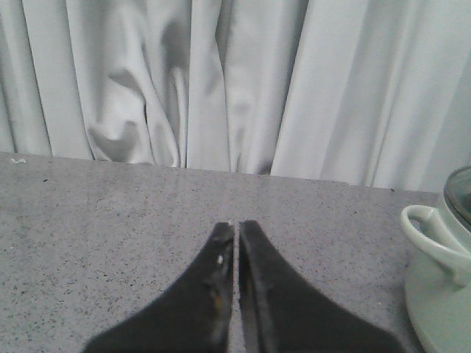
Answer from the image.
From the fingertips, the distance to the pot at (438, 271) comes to 23.9 centimetres.
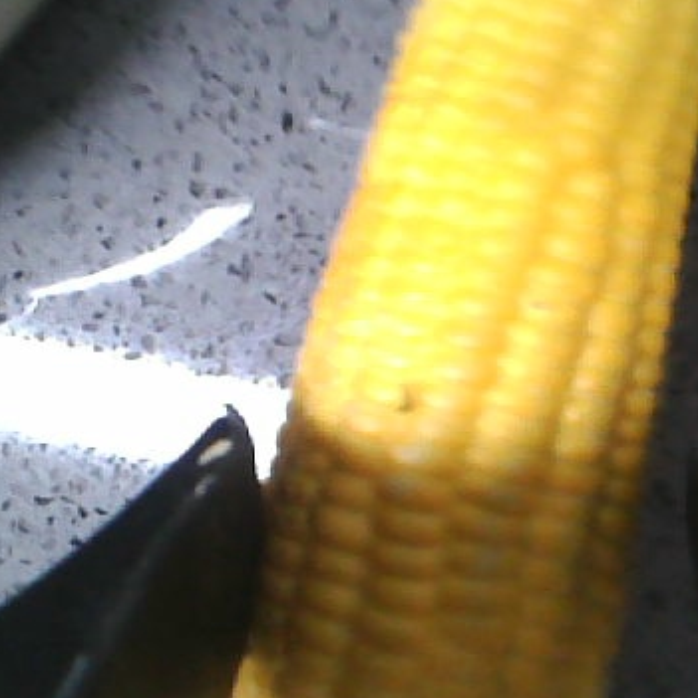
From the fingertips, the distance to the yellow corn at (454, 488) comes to 1.3 centimetres.
